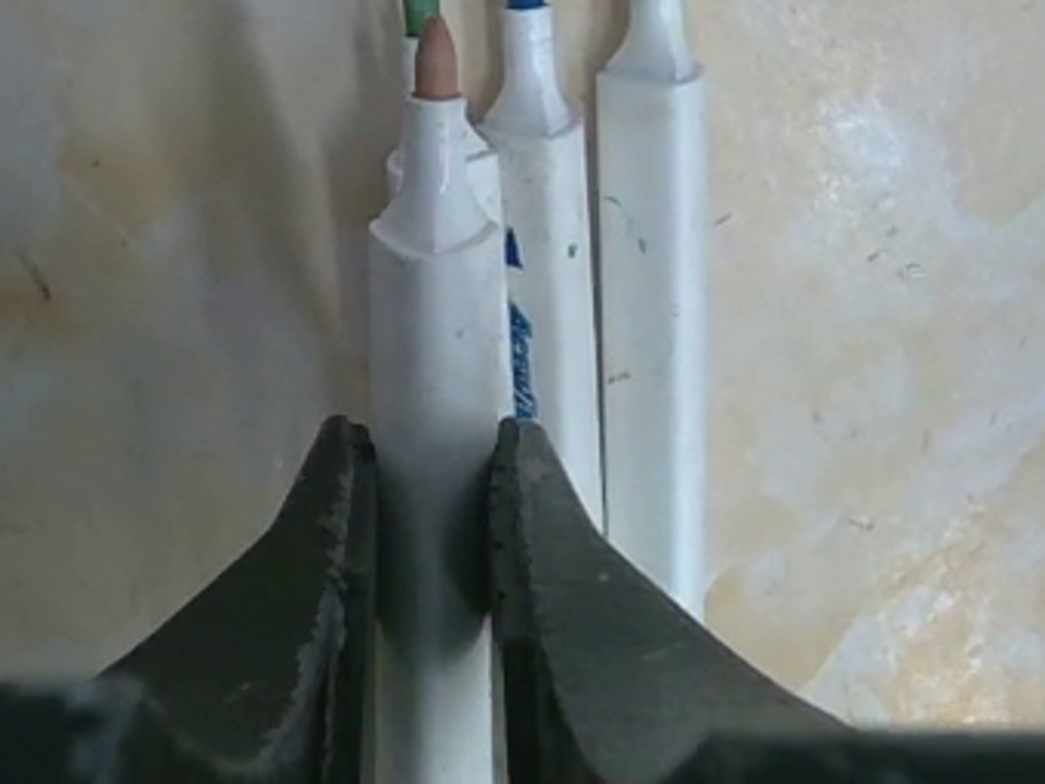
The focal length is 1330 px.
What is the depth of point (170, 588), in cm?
16.7
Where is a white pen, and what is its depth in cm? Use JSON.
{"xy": [653, 161], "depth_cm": 14.9}
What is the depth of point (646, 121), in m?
0.15
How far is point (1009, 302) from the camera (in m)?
0.18
